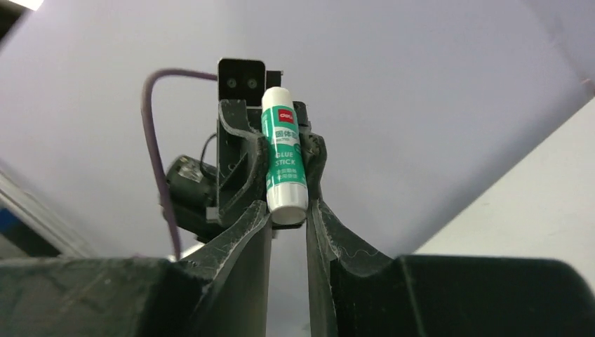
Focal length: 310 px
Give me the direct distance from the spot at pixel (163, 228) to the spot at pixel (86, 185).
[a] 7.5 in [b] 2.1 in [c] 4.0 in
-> [a]
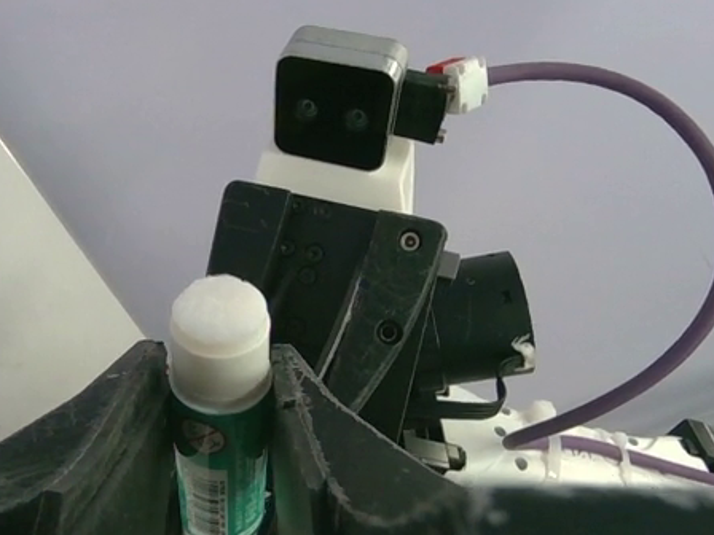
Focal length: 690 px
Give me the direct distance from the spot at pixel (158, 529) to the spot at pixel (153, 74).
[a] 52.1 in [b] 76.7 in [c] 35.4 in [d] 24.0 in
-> [d]
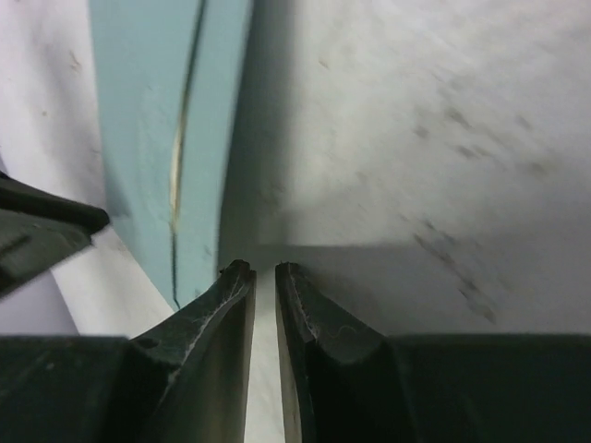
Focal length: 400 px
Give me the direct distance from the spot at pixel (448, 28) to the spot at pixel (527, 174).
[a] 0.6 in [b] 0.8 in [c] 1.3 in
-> [c]
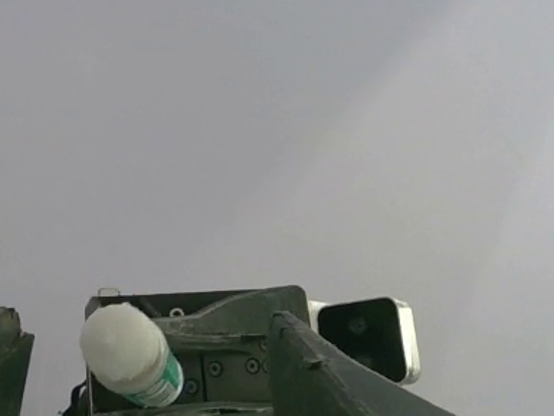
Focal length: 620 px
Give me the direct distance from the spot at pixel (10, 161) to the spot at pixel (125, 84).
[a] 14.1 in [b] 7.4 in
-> [b]
